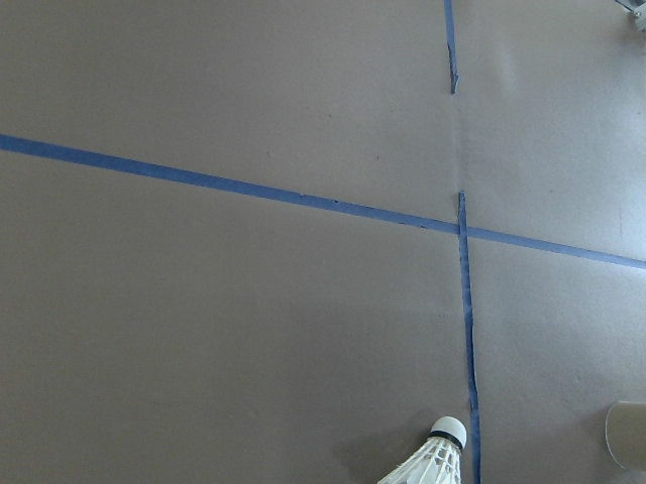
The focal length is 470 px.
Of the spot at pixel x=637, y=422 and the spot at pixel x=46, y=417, the spot at pixel x=637, y=422 is higher.
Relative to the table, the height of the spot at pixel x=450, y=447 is 0.027 m.
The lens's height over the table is 0.323 m.
